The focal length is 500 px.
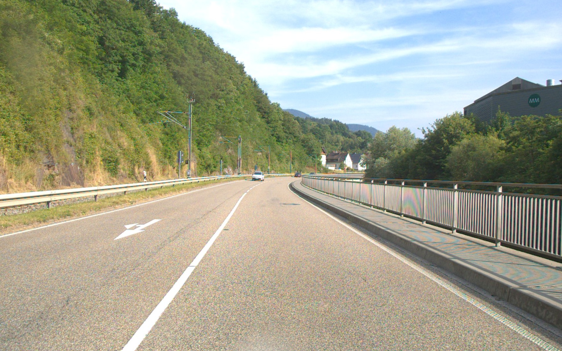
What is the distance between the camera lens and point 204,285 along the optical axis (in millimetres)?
6782

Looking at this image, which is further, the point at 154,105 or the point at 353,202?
the point at 154,105

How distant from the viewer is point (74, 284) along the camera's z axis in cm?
660

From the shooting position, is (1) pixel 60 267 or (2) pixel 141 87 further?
(2) pixel 141 87

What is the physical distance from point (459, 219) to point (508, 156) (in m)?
49.4

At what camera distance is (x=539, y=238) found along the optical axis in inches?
336

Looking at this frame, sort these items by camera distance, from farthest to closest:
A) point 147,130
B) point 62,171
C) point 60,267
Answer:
point 147,130, point 62,171, point 60,267

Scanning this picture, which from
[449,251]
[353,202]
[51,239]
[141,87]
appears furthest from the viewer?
[141,87]

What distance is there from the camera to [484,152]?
6222 centimetres

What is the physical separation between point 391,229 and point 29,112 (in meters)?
27.5

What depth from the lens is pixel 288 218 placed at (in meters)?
17.5

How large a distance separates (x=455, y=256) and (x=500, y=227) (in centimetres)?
203

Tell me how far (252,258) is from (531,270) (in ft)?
14.4

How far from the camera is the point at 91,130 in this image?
46.0 meters

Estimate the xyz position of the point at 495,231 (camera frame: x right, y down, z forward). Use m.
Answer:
(4.31, 1.07, 10.12)

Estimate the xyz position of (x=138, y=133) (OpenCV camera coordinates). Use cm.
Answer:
(-1820, -510, 6436)

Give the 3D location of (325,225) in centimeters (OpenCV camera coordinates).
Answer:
(135, 143, 1525)

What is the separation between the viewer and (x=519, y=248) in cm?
949

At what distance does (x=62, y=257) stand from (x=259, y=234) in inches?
201

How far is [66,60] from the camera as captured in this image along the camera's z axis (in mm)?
42687

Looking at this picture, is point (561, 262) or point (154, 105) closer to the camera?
point (561, 262)

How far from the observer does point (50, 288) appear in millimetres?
6415

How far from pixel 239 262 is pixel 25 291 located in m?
3.39
